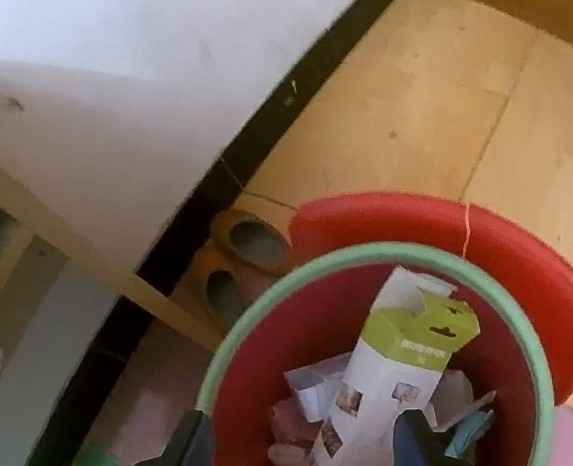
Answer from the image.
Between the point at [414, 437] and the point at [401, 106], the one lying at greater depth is the point at [401, 106].
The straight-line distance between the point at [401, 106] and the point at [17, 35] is 86.0 cm.
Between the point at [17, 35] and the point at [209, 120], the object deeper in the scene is the point at [209, 120].
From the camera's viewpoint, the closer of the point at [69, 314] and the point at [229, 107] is the point at [69, 314].
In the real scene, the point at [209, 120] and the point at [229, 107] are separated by 6.2 cm, point to point.
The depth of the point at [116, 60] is 73.8 cm.
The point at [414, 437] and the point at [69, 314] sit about 85.5 cm from each other.
